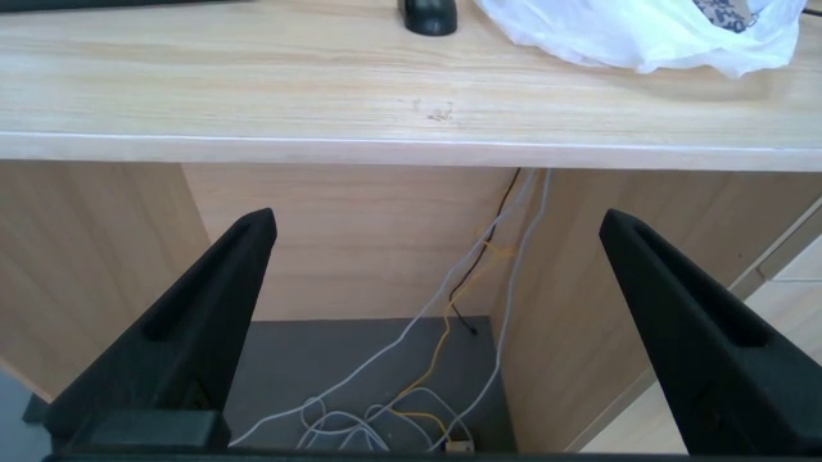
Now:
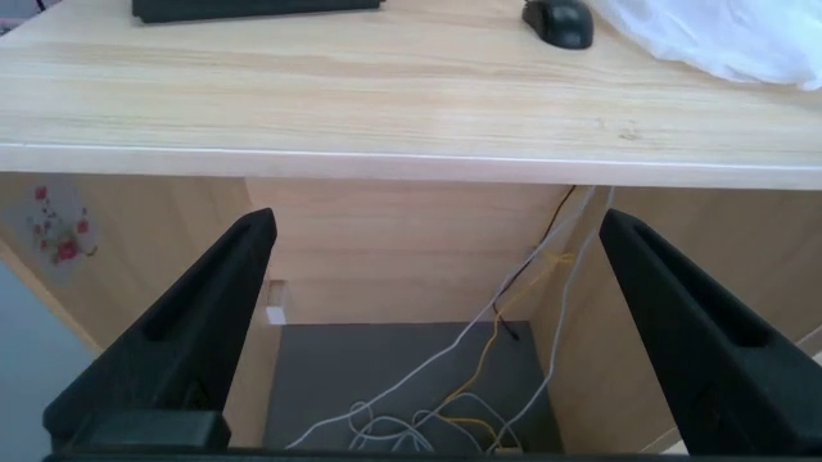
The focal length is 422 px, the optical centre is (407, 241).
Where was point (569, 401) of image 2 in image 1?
[519, 394]
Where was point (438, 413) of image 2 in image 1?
[391, 408]
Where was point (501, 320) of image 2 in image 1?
[458, 315]
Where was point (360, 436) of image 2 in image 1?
[311, 431]
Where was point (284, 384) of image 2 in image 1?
[238, 379]
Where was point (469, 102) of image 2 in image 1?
[296, 85]
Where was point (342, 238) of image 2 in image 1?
[288, 232]
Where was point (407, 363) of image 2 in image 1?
[362, 358]
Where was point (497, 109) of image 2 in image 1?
[322, 93]
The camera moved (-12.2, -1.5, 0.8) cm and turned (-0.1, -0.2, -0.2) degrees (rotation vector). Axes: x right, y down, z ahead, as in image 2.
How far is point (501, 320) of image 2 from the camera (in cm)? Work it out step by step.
In image 1: (458, 315)
Lens distortion: small
With the camera's turn undone = (458, 315) rotated by (0.1, 0.2, 0.2) degrees = (459, 314)
Disparity in x = 459 - 501 = -42 px
Pixels from centre = 459 - 407 = 52 px
Depth = (focal length · move right - pixels from centre · move ahead) / disparity = (422 · (-12.2) - 52 · 0.8) / (-42) = (-5148.4 - 41.6) / (-42) = -5190 / (-42) = 123.6 cm
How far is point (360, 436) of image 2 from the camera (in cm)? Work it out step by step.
In image 1: (311, 431)
Lens distortion: small
With the camera's turn undone = (311, 431) rotated by (0.1, 0.2, 0.2) degrees = (312, 430)
Disparity in x = 312 - 360 = -48 px
Pixels from centre = 312 - 407 = -95 px
Depth = (focal length · move right - pixels from centre · move ahead) / disparity = (422 · (-12.2) - (-95) · 0.8) / (-48) = (-5148.4 - (-76)) / (-48) = -5072.4 / (-48) = 105.7 cm
